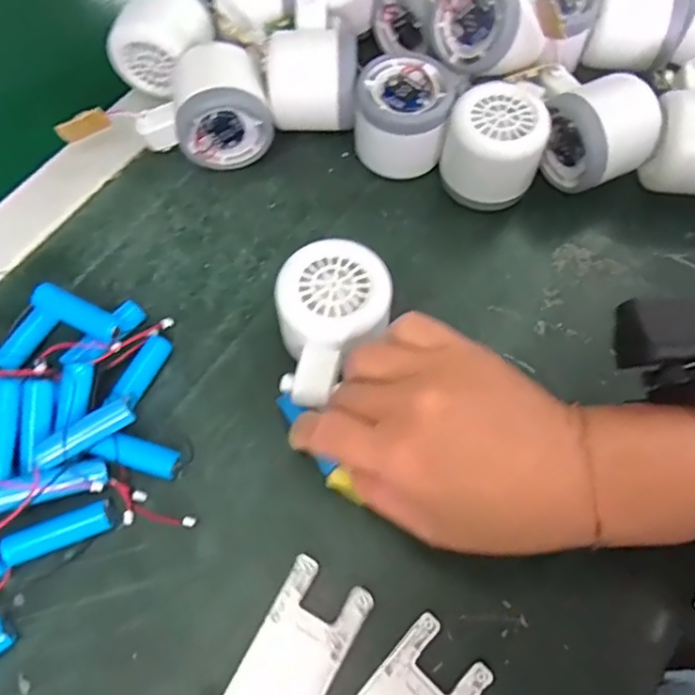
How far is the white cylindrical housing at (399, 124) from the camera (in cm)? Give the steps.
Edges: (407, 55), (406, 180)
Actual span ≈ 7.9 cm
Span in pixels = √((407 − 406)² + (180 − 55)²) = 125 px
Focal length ≈ 600 px
Depth = focal length × actual span / span in pixels = 600 × 7.9 / 125 = 37.9 cm
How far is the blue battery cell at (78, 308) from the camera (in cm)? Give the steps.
Edges: (33, 291), (115, 333)
Actual span ≈ 5.1 cm
Span in pixels = √((115 − 33)² + (333 − 291)²) = 92 px
Depth = focal length × actual span / span in pixels = 600 × 5.1 / 92 = 33.3 cm
